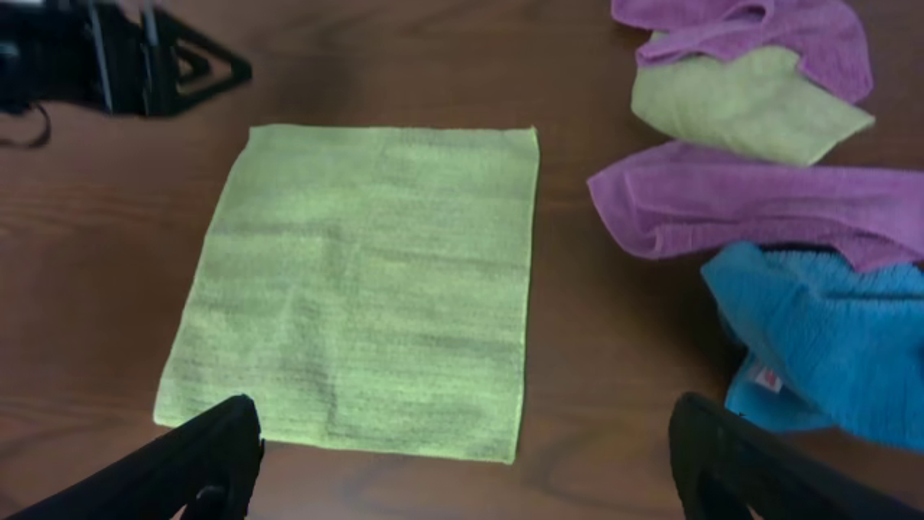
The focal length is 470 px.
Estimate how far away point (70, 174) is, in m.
0.499
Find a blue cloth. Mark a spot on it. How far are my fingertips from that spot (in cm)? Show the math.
Where the fingertips would meet: at (456, 430), depth ≈ 9.5 cm
Blue cloth: at (826, 319), depth ≈ 29.8 cm
Ahead = object depth − fingertip depth = 29.8 − 9.5 = 20.3 cm
Right of the fingertips ≈ 23.7 cm
Down from the fingertips ≈ 0.5 cm
Distance = √(ahead² + right² + down²) = √(20.3² + 23.7² + 0.5²) = 31.2 cm
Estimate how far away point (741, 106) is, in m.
0.392
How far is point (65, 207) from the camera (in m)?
0.482
